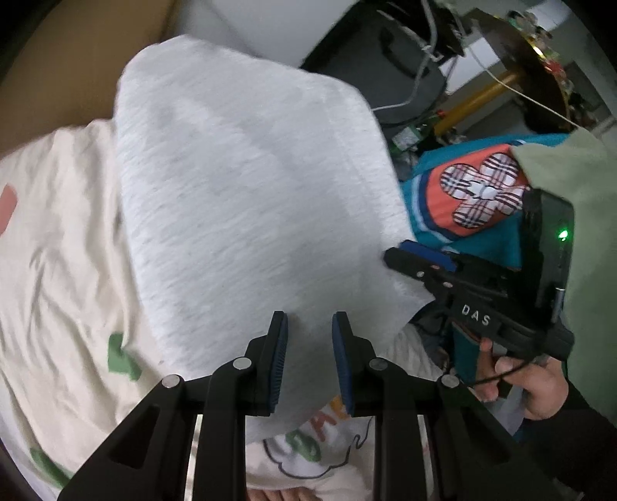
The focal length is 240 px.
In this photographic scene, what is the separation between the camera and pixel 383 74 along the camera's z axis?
431mm

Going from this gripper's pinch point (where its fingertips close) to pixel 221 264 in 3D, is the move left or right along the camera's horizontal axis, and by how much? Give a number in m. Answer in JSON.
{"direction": "left", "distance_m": 0.049}

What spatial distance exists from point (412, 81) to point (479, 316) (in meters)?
0.609

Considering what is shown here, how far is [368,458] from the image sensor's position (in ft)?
0.778

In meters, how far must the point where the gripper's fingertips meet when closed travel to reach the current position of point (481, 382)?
0.165

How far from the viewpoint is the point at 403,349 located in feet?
1.153

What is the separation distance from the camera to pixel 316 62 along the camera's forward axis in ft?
1.352

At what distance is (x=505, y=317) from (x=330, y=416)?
226mm

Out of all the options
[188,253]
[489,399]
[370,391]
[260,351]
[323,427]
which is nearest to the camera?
[370,391]

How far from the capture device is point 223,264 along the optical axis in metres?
0.125

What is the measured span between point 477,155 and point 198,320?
1.000 ft

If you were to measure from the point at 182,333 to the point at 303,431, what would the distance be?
0.196 meters

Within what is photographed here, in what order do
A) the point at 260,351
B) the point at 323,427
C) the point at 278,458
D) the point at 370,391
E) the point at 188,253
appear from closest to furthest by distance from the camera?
the point at 370,391
the point at 260,351
the point at 188,253
the point at 278,458
the point at 323,427

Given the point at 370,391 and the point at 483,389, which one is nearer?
the point at 370,391

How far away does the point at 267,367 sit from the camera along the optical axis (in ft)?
0.255

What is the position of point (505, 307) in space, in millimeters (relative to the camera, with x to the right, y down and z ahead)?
(121, 31, 109)

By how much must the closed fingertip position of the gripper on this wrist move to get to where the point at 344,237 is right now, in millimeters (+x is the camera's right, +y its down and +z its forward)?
(26, -51, 55)

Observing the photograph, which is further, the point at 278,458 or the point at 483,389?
the point at 278,458

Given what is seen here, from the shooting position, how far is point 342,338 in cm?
9.5

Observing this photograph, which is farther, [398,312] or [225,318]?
[398,312]

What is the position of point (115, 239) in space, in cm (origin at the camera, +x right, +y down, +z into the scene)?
(-19.8, -1.8, 18.0)

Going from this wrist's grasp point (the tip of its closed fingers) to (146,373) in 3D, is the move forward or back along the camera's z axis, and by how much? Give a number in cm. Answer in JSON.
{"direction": "forward", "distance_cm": 3.0}

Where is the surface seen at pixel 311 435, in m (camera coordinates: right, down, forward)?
(0.000, 0.204, 0.217)

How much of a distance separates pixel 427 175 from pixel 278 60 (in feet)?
0.884

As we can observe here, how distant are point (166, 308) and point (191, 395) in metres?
0.062

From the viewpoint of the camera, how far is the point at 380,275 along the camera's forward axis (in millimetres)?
201

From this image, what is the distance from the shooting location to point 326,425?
23.3 cm
